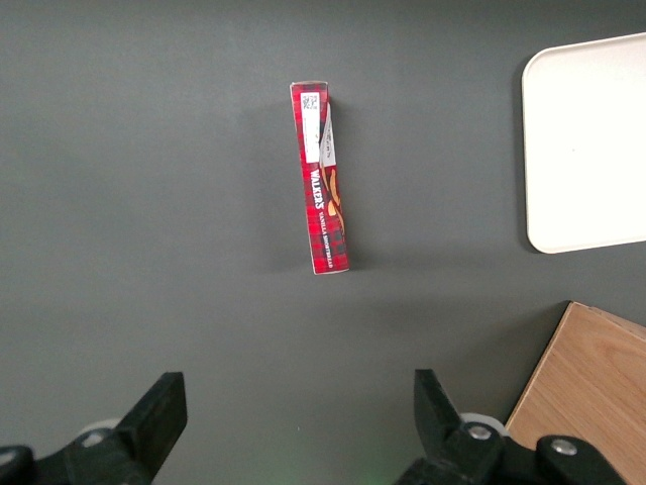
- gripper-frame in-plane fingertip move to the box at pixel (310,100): left by 0.1 in, then up by 6.4 in
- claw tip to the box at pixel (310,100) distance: 12.6 in
